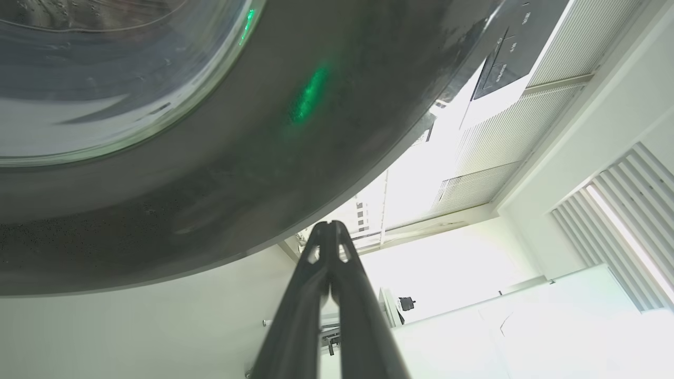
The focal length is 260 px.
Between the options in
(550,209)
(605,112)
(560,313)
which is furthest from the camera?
(550,209)

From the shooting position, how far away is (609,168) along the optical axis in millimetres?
1776

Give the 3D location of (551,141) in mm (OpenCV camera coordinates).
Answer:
(1782, -523, 2094)

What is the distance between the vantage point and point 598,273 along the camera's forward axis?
50.36 inches

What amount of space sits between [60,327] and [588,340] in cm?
196.7

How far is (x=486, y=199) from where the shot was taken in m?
2.92

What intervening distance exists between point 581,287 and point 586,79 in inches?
57.75

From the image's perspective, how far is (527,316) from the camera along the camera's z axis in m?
1.25

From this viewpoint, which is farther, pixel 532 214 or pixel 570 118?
pixel 532 214

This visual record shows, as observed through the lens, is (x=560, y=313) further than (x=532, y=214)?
No

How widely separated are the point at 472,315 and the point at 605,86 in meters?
1.77

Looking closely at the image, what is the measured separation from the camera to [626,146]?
1.61 metres

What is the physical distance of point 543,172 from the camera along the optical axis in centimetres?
225.0

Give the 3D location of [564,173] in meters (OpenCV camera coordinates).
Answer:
(1.878, -0.256, 2.075)

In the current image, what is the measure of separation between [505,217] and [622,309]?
1.72 metres

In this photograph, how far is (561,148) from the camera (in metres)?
2.06

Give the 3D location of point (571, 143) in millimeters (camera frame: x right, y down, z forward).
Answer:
(1840, -482, 1963)

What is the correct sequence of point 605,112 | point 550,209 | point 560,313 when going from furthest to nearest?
point 550,209, point 605,112, point 560,313

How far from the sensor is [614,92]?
1.60m

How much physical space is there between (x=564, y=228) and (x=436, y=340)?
1.82 m

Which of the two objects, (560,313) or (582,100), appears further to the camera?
(582,100)

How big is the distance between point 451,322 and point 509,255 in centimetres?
177.3

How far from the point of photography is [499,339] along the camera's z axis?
1219 mm
